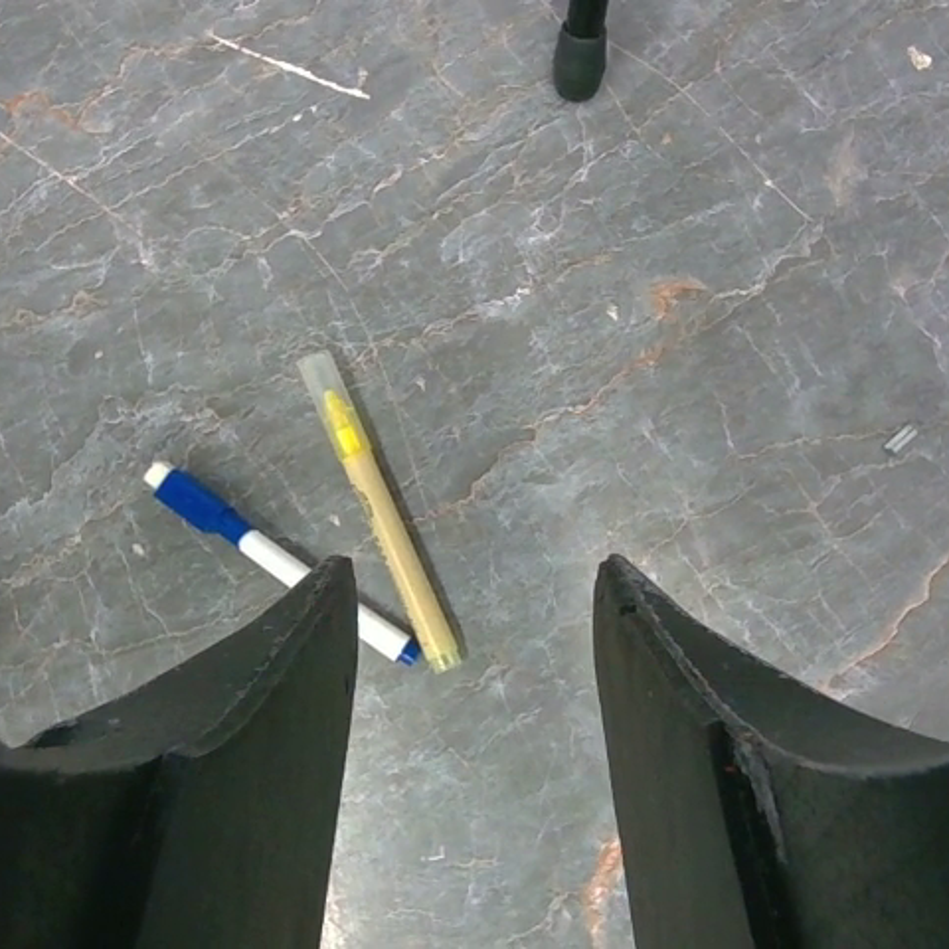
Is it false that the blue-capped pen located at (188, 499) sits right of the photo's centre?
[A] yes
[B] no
A
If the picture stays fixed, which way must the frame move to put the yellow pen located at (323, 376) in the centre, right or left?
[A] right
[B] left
B
